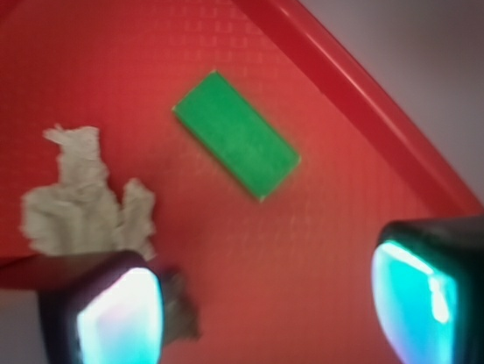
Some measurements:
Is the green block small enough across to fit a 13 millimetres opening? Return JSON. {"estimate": false}
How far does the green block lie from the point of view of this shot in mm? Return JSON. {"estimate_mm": 135}
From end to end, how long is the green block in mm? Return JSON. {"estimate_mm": 61}
